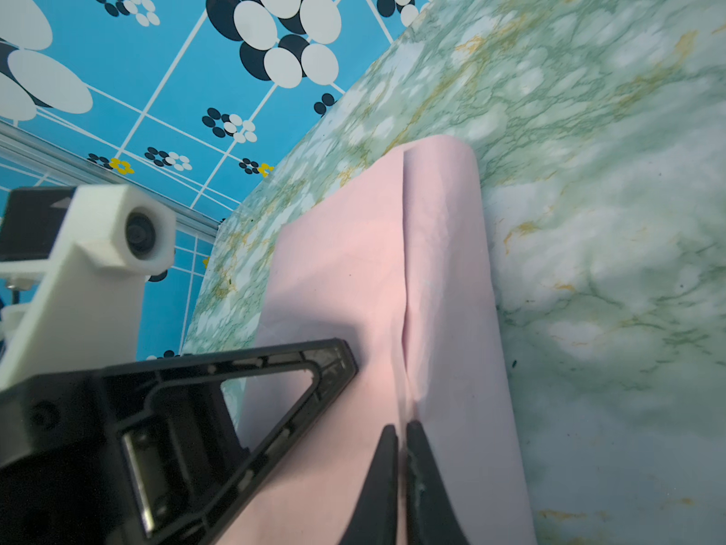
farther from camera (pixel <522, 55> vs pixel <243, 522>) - Pixel <522, 55>
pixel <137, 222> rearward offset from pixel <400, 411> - 4 centimeters
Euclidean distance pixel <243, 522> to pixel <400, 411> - 11 centimeters
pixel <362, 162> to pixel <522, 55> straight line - 18 centimeters
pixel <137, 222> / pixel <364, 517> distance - 14 centimeters
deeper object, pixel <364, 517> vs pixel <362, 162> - Pixel <362, 162>
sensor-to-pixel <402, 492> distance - 8 centimeters
